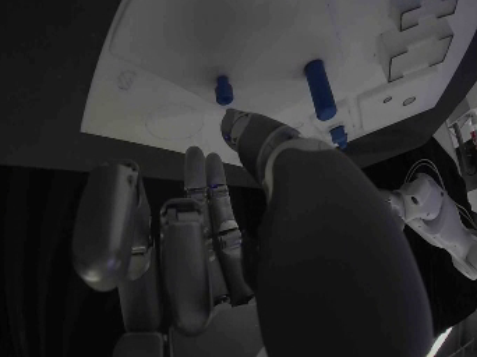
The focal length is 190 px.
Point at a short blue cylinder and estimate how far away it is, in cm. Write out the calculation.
Position in the image: (321, 94)
Opposite edges: (312, 60), (328, 118)
Apparent span = sqrt((328 - 312)^2 + (118 - 60)^2) = 60 px
True span ≈ 3.8 cm
Depth = focal length * true span / apparent span = 190 * 3.8 / 60 = 12.0 cm
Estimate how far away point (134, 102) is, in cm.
13.0
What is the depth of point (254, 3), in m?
0.080
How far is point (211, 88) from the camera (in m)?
0.131
